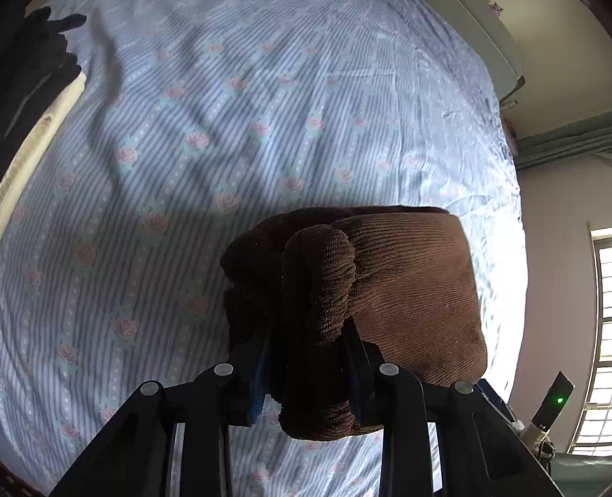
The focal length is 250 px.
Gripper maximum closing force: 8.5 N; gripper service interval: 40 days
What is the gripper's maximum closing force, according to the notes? 8.5 N
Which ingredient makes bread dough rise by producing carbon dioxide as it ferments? Yeast
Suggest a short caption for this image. Gripper handling folded brown fabric on a bed
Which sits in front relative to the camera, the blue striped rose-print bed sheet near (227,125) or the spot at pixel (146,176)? the spot at pixel (146,176)
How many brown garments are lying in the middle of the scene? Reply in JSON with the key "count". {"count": 1}
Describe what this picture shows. A black two-fingered gripper reaches down to a bundled brown ribbed cloth item on a bed covered with a striped floral sheet, with a window off to the right.
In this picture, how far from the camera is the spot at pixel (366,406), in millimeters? 60 mm
